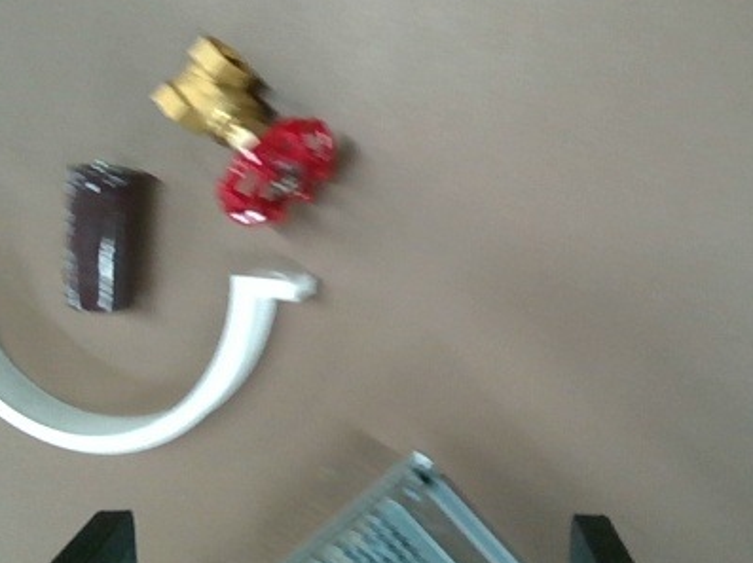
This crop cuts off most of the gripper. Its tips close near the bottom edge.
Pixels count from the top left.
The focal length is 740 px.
**Question:** With respect to the gripper, is the red valve at pixel (281,171) located on the left or on the right?
**Answer:** My answer: left.

**Question:** State the lateral offset of the dark brown electrolytic capacitor with respect to the gripper tips.
**Answer:** It comes to 11.2 cm left.

**Question:** Question for the scene: gripper goes 20 cm ahead in its facing direction — is the red valve at pixel (281,171) still beyond it?
**Answer:** No.

